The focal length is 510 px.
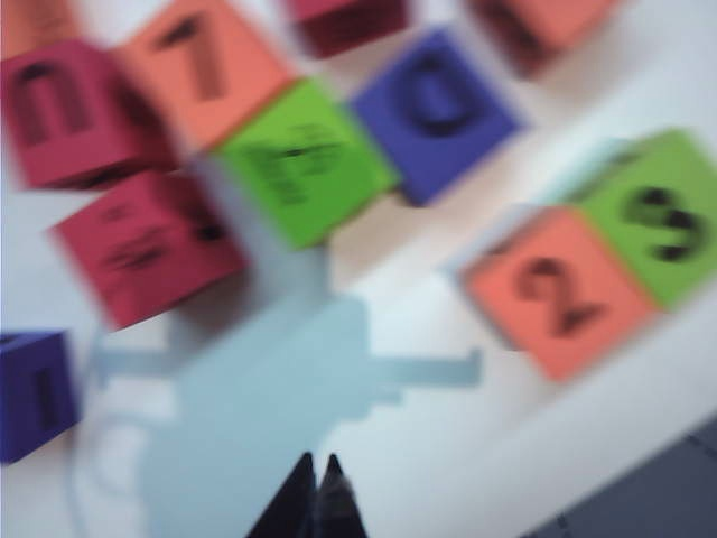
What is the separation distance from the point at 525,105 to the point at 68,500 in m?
0.317

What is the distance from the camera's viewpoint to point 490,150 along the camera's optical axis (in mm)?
190

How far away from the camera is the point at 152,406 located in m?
0.271

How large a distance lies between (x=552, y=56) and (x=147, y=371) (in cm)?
24.2

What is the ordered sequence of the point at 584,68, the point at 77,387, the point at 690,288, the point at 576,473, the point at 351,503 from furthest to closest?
the point at 77,387
the point at 576,473
the point at 584,68
the point at 690,288
the point at 351,503

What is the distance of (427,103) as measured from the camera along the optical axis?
19.0 cm

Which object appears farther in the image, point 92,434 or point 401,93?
point 92,434

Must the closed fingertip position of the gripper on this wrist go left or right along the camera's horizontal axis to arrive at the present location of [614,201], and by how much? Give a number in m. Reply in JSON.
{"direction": "right", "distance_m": 0.100}

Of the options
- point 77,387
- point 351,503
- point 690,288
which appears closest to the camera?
point 351,503

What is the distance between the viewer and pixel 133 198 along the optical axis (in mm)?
206

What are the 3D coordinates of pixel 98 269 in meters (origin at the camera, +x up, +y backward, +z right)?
(0.000, -0.211, -0.111)

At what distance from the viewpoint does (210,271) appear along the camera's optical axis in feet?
0.679

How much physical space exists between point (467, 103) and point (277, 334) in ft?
0.474

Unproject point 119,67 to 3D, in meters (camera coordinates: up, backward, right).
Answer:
(0.083, -0.209, -0.102)

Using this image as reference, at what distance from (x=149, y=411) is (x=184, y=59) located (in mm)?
179

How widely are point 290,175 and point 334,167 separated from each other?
17 mm

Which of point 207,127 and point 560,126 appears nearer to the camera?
point 207,127

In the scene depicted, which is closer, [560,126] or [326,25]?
[326,25]

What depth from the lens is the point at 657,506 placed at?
601 mm

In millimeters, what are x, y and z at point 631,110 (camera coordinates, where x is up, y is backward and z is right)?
(72, -230, 119)

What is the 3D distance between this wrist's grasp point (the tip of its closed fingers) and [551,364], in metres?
0.130

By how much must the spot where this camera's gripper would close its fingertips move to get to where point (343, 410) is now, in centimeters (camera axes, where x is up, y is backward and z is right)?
(-3.4, -16.6, -0.3)

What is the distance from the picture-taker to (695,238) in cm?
18.7

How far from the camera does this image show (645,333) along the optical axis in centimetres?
24.2

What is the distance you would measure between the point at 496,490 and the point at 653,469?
53.2 centimetres

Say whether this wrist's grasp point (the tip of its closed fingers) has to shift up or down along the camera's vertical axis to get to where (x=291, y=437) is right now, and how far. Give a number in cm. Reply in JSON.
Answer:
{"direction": "down", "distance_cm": 4.9}

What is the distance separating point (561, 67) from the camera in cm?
23.1
